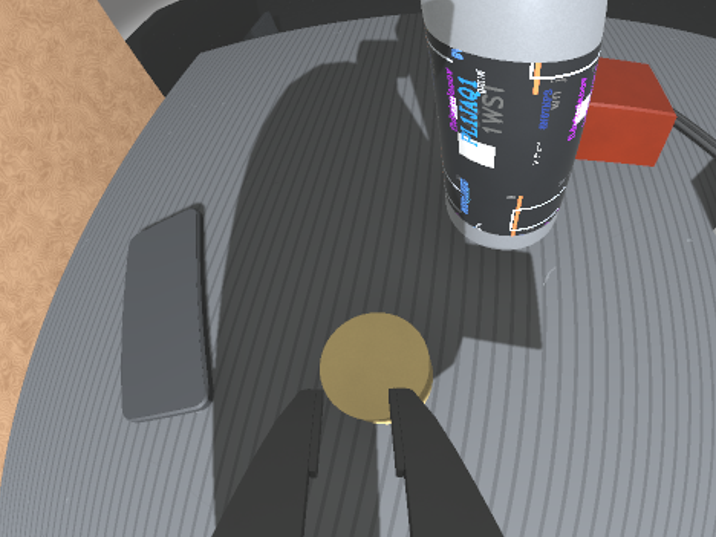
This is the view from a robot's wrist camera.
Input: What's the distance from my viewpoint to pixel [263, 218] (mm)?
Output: 247
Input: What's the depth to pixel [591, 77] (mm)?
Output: 102
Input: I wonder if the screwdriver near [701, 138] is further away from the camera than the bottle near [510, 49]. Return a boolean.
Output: True
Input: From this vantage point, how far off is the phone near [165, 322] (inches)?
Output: 8.6
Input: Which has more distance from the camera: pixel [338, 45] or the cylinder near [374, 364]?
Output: pixel [338, 45]
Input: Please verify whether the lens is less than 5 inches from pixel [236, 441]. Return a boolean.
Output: False
